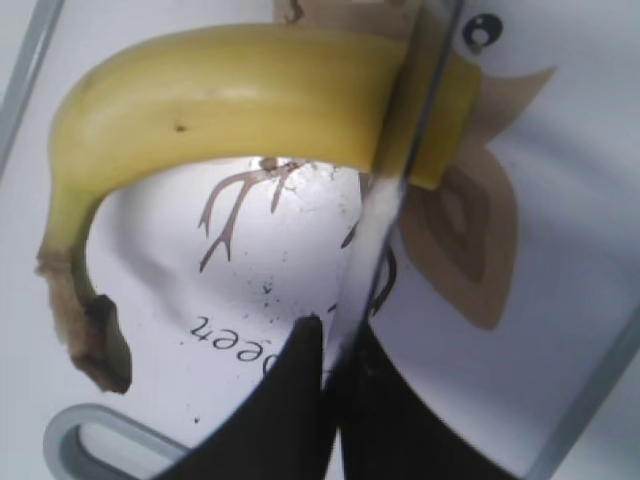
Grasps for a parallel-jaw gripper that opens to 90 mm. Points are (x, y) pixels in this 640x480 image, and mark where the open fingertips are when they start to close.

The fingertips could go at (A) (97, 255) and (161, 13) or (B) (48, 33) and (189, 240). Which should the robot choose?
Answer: B

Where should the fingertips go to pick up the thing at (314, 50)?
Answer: [[90, 30], [242, 206]]

